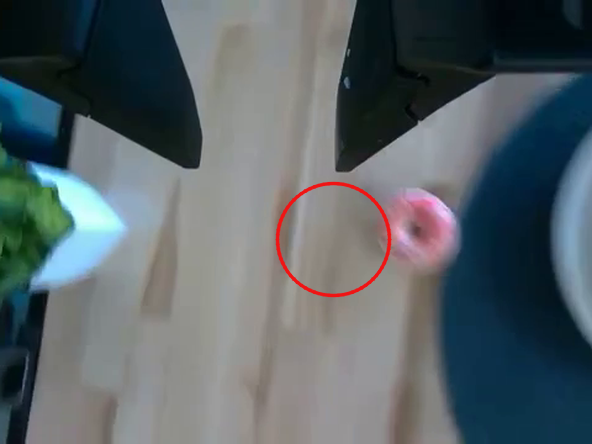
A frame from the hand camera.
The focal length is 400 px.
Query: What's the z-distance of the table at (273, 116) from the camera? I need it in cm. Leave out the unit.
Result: 31.3
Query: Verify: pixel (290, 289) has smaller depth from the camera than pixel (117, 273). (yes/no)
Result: yes
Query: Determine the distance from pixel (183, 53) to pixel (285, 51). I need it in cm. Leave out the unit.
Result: 9.6
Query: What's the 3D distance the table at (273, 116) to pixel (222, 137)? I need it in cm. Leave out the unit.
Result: 4.6
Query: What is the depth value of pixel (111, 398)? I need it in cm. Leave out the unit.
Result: 34.1
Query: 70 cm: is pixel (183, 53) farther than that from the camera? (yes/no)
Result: no
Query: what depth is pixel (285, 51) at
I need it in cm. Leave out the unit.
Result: 31.4
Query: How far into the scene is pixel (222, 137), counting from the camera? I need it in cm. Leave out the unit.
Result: 32.6
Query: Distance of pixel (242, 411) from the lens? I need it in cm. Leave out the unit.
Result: 30.2
